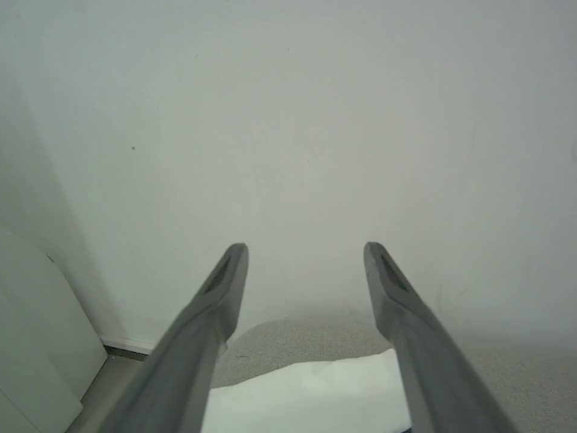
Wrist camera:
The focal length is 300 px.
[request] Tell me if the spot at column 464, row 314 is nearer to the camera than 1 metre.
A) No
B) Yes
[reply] B
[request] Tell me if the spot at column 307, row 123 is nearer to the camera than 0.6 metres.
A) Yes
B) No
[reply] A
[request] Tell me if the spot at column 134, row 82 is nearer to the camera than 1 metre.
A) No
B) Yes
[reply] B
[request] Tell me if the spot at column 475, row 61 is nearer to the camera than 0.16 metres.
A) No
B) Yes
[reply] A
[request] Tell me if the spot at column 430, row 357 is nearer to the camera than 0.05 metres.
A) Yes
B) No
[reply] B
